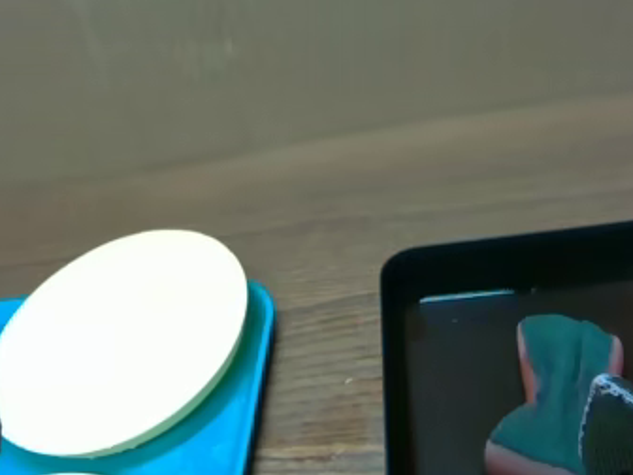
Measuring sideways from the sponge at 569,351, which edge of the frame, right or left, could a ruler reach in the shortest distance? Right
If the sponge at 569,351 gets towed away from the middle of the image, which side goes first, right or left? Right
